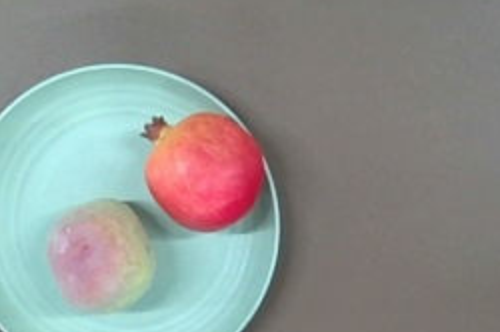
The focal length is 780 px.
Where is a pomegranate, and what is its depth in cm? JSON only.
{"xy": [205, 171], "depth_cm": 48.6}
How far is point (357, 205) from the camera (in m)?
0.561
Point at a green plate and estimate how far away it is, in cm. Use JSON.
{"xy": [183, 315], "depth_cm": 56.9}
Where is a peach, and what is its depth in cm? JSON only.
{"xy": [103, 255], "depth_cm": 50.5}
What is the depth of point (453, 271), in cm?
56.3
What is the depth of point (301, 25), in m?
0.548
